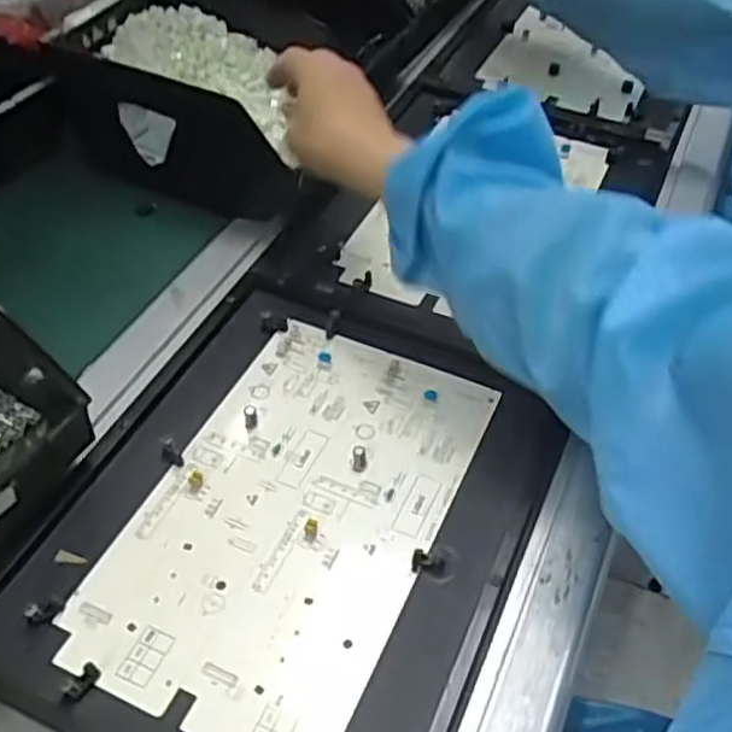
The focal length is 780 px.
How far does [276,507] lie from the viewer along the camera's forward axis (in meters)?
0.484

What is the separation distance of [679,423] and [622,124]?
51.0 centimetres

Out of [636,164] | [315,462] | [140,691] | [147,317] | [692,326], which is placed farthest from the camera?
[636,164]

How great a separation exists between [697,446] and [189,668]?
0.281 metres

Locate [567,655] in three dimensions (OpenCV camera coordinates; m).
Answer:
(0.110, 0.158, 0.418)

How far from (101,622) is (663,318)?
33.5cm

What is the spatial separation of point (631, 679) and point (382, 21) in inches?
37.20

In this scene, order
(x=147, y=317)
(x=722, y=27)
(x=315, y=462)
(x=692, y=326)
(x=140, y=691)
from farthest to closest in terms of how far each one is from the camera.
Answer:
(x=722, y=27)
(x=147, y=317)
(x=315, y=462)
(x=140, y=691)
(x=692, y=326)

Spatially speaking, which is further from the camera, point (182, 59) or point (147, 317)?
point (182, 59)

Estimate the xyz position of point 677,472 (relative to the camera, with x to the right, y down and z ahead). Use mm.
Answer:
(138, 48, 345)

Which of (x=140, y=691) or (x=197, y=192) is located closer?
(x=140, y=691)

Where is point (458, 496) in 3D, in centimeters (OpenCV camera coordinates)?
(5.9, 8.4, 49.4)

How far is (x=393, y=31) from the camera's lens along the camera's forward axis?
76.2 cm

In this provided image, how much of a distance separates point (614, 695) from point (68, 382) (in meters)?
0.986

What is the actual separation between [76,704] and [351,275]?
370 mm

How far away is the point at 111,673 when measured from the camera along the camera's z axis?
41.0 centimetres

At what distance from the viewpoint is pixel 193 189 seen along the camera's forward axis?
65.4 centimetres

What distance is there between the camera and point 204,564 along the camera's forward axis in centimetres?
45.4

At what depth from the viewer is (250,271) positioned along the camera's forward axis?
1.982 feet

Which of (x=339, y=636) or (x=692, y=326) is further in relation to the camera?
(x=339, y=636)

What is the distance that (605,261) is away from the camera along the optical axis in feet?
1.348

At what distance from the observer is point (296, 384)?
0.550 meters

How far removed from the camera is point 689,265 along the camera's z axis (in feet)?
1.203
